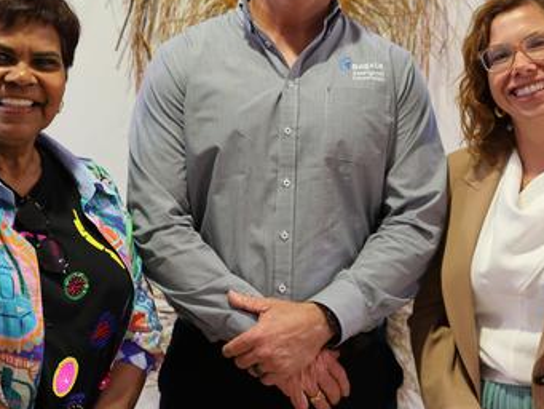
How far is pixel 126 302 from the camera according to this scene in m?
1.46

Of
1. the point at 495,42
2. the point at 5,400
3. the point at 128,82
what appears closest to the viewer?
the point at 5,400

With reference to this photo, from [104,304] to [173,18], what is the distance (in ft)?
4.38

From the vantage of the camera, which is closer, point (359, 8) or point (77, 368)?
point (77, 368)

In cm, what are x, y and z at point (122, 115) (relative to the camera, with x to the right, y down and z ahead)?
(-42, -25, 258)

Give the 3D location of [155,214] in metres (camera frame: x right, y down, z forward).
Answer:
(-0.22, 0.02, 1.74)

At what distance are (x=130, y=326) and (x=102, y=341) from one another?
10cm

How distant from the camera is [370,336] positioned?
6.08ft

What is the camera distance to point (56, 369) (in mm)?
1366

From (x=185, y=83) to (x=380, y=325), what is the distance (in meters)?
0.63

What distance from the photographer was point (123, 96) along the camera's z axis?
8.43 feet

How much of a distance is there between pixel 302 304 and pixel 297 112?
14.6 inches

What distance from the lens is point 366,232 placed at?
1.83 metres

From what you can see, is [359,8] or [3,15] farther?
[359,8]

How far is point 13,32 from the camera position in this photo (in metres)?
1.36

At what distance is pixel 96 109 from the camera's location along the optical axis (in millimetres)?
2565

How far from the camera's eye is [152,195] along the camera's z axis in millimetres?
1758

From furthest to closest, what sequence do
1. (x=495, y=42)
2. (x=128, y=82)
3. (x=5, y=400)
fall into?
(x=128, y=82) > (x=495, y=42) > (x=5, y=400)

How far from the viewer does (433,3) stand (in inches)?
103

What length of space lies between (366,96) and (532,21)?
0.34 metres

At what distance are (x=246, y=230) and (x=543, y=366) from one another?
1.95ft

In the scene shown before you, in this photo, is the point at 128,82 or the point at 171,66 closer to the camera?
the point at 171,66

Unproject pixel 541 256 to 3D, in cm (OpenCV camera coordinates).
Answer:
(47, 9, 162)
